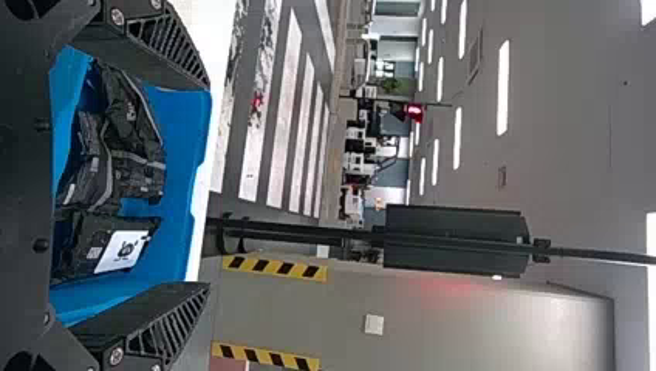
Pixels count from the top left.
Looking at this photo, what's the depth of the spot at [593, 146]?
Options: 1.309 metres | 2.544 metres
2.544 metres
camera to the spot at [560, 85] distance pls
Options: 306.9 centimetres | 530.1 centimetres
306.9 centimetres
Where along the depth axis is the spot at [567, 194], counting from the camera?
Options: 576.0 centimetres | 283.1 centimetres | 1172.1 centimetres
283.1 centimetres
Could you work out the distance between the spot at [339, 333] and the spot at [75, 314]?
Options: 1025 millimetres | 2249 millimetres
2249 millimetres
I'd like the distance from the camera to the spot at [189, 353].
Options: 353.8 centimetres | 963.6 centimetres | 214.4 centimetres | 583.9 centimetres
214.4 centimetres
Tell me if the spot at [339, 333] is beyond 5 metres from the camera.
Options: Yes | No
No
